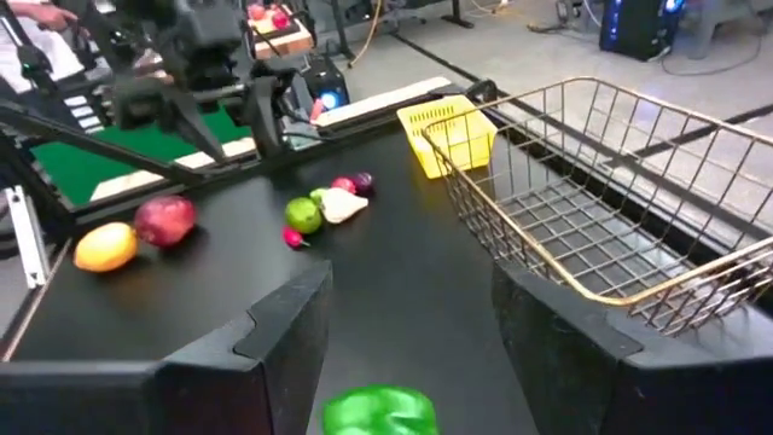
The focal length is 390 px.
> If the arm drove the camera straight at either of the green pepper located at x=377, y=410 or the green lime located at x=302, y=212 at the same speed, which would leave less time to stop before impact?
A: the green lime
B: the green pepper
B
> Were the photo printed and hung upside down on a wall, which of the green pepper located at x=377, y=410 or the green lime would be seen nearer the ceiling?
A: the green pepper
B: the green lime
A
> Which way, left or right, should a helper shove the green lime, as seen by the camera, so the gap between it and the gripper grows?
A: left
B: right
A
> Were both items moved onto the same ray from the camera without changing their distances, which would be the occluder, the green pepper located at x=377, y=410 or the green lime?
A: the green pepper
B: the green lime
A
